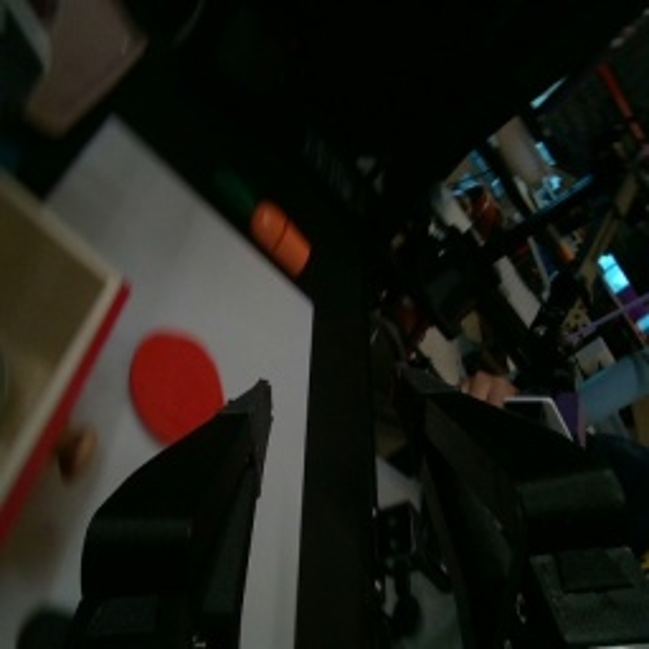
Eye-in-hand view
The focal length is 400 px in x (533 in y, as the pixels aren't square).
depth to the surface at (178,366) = 31 centimetres
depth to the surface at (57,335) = 22 centimetres
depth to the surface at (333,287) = 56 centimetres
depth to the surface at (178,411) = 29 centimetres
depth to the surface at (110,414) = 26 centimetres
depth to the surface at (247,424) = 11 centimetres
